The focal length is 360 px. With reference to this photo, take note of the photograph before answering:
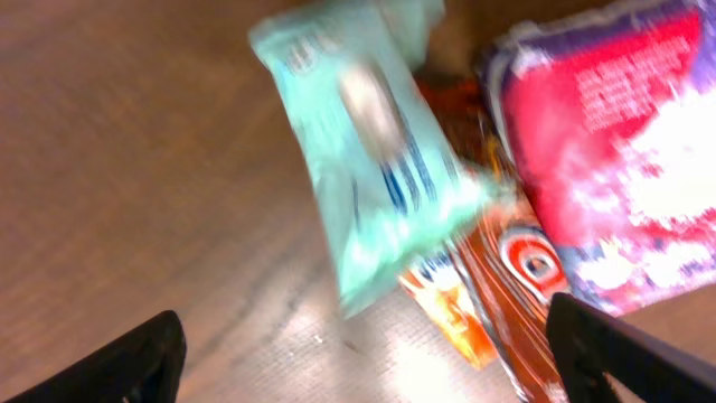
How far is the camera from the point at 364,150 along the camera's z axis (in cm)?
13.4

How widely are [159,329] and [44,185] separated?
15.0 centimetres

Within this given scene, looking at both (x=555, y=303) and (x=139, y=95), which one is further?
(x=139, y=95)

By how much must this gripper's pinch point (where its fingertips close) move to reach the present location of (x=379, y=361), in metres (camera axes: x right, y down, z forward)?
(0.015, 0.063, 0.125)

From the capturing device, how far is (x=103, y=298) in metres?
0.198

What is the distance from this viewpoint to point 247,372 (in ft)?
0.710

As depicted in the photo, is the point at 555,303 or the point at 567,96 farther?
the point at 567,96

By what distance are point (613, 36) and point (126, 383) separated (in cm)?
17.5

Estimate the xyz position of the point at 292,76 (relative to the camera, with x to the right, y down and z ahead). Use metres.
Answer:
(-0.025, -0.049, 0.144)

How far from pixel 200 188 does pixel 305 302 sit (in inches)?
3.34

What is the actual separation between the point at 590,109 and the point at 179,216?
191 mm

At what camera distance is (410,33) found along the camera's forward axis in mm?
169

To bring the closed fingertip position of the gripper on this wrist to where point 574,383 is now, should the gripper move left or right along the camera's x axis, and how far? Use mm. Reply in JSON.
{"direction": "right", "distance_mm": 51}

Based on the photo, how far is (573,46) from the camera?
5.02 inches

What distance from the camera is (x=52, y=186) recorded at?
0.181 meters

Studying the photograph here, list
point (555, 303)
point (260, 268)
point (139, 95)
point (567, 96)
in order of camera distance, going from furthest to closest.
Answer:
point (260, 268), point (139, 95), point (567, 96), point (555, 303)

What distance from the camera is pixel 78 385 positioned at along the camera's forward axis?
62 millimetres

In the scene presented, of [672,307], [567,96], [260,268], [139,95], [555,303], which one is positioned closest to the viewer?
[555,303]

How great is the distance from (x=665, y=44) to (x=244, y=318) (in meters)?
0.225

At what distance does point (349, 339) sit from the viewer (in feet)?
0.704

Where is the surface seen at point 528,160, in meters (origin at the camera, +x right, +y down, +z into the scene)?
(0.069, -0.016, 0.143)

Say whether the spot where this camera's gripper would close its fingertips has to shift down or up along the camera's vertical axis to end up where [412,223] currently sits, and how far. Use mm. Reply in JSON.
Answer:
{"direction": "up", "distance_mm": 27}

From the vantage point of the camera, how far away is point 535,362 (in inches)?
5.94

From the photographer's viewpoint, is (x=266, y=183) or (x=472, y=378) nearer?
(x=266, y=183)

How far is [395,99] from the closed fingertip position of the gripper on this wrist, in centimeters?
8.2

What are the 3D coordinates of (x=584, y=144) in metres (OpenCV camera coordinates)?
(0.085, -0.020, 0.133)

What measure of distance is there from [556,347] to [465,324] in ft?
0.323
